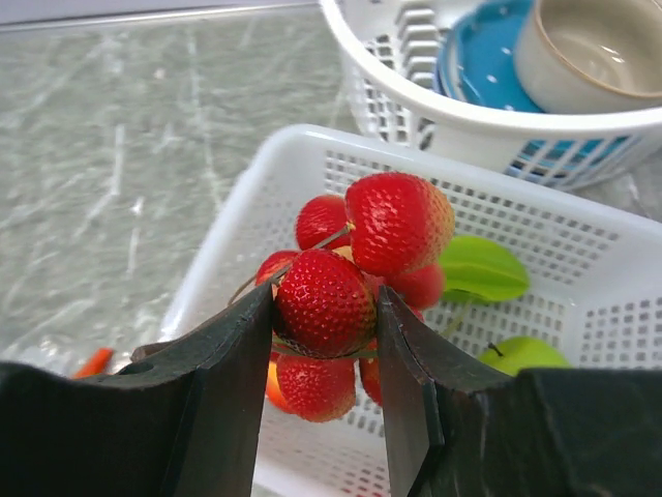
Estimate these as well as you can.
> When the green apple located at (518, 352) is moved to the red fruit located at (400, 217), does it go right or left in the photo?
left
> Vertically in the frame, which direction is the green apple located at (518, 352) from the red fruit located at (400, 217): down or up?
down
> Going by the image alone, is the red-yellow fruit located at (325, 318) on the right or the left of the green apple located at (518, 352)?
left
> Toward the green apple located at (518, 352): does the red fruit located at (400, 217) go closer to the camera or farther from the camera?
farther
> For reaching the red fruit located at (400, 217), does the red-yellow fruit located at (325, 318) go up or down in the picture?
up
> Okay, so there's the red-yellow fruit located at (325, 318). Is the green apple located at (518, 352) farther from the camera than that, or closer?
farther
